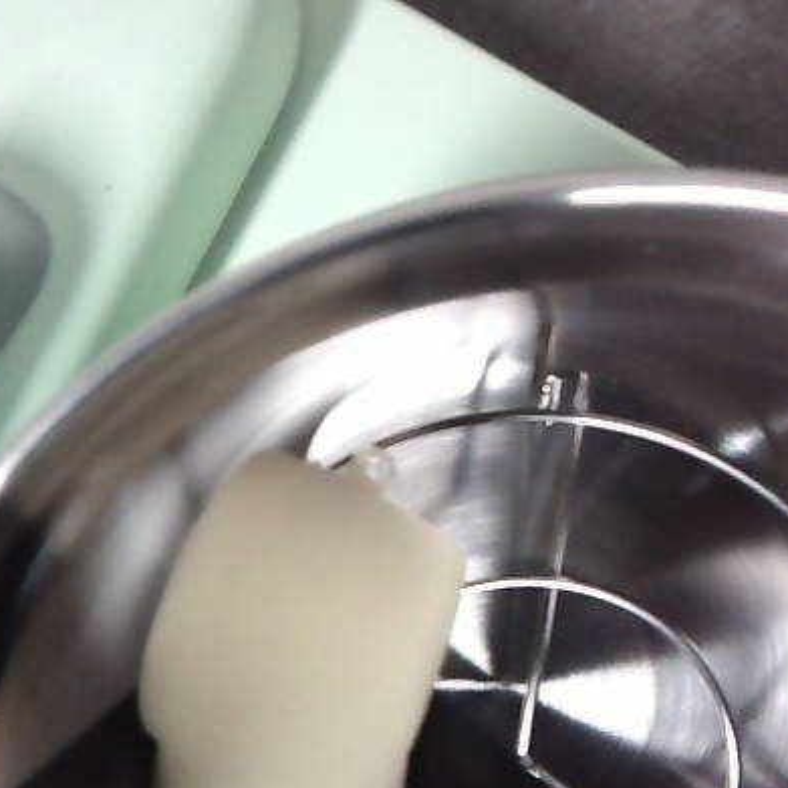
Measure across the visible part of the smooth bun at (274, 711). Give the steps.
Real span ≈ 3.1 cm
Edges: (141, 676), (409, 747)
Span in the image = √((409 - 141)² + (747 - 676)²) = 277 px
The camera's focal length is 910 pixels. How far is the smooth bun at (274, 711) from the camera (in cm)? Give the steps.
Distance from the camera = focal length × real span / span in the image = 910 × 3.1 / 277 = 10.2 cm
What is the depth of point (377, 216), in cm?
8.1
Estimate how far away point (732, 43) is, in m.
0.20
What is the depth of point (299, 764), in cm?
9.8
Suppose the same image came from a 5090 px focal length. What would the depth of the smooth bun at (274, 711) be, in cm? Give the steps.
Distance from the camera = focal length × real span / span in the image = 5090 × 3.1 / 277 = 57.0 cm
